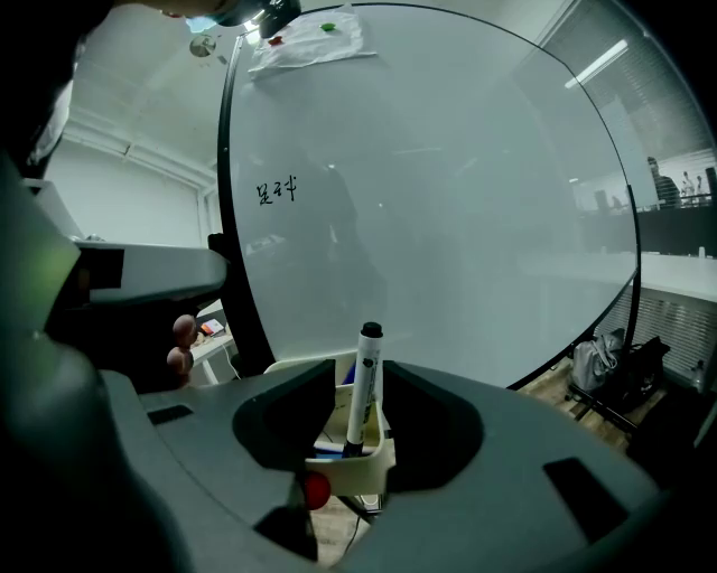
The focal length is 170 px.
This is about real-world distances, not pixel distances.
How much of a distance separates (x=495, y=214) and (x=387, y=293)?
161 millimetres

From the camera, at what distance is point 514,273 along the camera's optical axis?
16.9 cm

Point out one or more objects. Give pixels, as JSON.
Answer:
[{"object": "cream pen holder", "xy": [350, 471]}, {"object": "red round magnet", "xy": [318, 490]}, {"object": "whiteboard marker", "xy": [366, 364]}, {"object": "paper sheet", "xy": [309, 39]}]

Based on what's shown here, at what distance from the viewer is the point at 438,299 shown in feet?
0.565

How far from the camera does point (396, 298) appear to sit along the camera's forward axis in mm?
172

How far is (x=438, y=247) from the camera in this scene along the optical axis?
167 millimetres

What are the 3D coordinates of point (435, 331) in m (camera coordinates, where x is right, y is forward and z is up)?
(0.084, 0.177, -0.054)

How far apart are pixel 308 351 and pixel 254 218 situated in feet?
0.525

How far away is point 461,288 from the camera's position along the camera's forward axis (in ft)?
0.562

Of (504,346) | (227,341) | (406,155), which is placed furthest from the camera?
(227,341)

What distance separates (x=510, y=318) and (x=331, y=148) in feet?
0.976

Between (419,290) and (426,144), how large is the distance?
16.4cm

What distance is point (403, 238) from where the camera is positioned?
6.50 inches

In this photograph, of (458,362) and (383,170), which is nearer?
(383,170)

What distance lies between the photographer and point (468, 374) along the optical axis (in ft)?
0.605

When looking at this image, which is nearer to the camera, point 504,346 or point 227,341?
point 504,346

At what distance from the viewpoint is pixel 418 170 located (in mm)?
156

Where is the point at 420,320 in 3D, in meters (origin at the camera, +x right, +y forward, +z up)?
(0.066, 0.175, -0.040)
